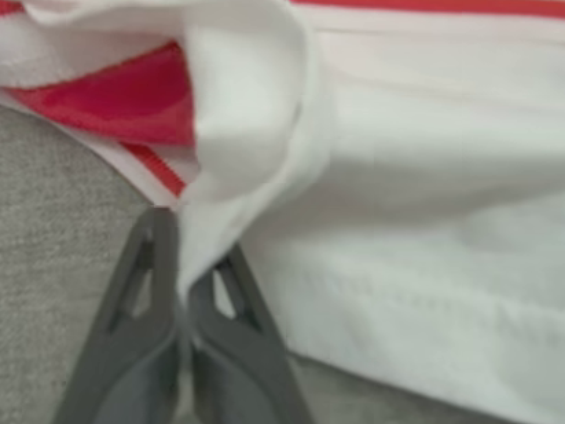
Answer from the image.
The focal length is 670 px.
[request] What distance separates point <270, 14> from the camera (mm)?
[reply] Maybe 96 mm.
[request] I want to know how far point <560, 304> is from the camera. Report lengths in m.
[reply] Approximately 0.107 m.
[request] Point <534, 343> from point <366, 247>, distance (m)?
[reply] ~0.028 m
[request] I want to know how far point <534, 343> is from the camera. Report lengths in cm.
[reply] 10.7 cm or so.
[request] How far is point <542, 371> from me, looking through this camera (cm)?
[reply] It's about 10.7 cm away.
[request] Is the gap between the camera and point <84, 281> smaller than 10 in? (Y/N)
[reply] Y.
